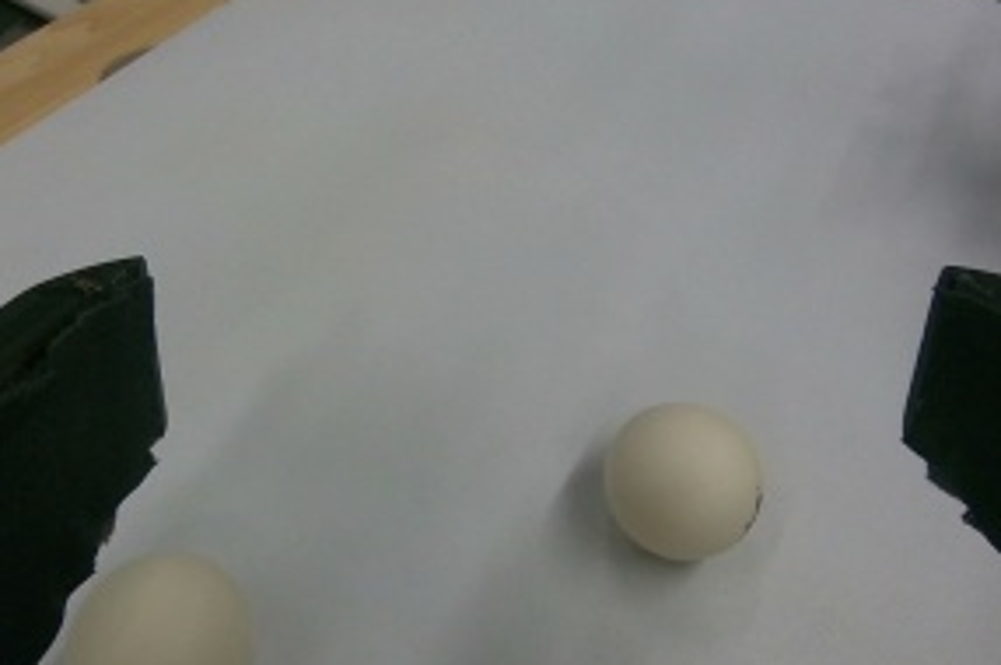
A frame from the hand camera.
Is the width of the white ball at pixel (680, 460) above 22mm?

yes

